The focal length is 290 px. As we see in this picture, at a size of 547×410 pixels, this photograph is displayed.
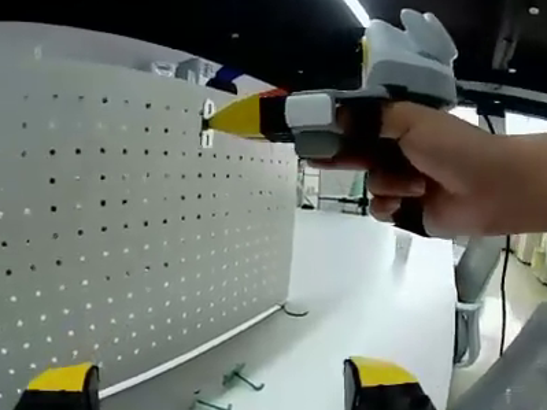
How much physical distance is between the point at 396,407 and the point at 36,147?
292mm

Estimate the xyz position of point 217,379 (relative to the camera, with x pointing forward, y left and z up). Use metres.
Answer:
(0.323, 0.065, -0.226)

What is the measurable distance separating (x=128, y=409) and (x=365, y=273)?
0.71m

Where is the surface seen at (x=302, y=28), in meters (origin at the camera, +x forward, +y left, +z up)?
(3.077, -0.445, 2.155)

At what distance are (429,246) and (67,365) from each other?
136.5 cm

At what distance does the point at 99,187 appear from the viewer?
0.24 m

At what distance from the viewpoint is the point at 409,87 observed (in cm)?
16.3

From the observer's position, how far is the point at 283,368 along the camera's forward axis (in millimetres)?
361

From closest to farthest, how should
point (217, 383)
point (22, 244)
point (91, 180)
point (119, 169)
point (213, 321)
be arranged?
point (22, 244) < point (91, 180) < point (119, 169) < point (217, 383) < point (213, 321)

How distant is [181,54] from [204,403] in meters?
3.63

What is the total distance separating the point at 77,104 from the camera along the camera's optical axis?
0.694ft

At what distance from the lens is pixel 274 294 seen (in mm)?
537

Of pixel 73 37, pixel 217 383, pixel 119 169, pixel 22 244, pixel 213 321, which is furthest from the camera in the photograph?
pixel 73 37

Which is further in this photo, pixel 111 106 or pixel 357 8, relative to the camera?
pixel 357 8

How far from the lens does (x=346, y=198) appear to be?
2228 mm

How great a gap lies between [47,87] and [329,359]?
486 mm

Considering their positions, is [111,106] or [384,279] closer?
[111,106]

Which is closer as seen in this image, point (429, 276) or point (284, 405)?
point (284, 405)

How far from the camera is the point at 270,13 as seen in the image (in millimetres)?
2722

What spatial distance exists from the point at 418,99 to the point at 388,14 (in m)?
3.55

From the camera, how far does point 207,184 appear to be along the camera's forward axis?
36.3 centimetres

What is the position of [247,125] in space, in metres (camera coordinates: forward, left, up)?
(0.199, 0.017, 0.056)

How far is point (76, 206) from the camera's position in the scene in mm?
222
